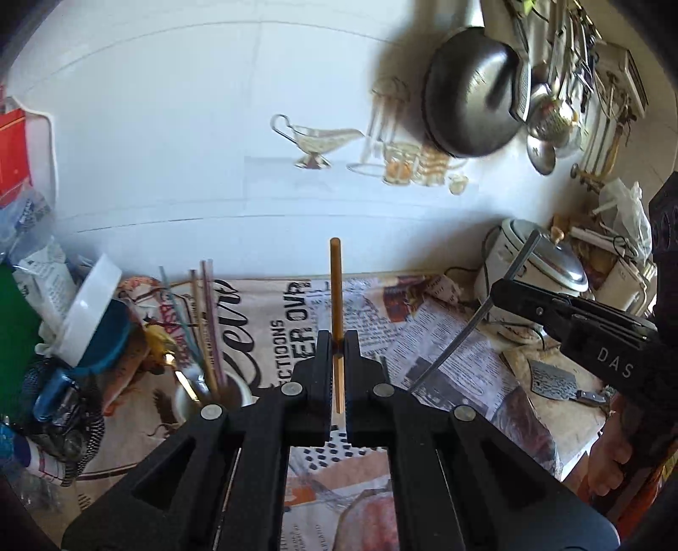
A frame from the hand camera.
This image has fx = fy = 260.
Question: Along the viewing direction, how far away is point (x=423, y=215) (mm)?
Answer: 472 millimeters.

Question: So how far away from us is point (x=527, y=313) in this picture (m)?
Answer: 0.119 meters.

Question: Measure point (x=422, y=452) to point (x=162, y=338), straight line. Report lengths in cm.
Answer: 27.9 centimeters.

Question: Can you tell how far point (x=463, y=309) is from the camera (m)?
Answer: 0.560 meters.

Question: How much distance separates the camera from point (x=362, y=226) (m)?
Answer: 0.451 meters.

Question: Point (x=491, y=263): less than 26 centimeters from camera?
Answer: Nope.

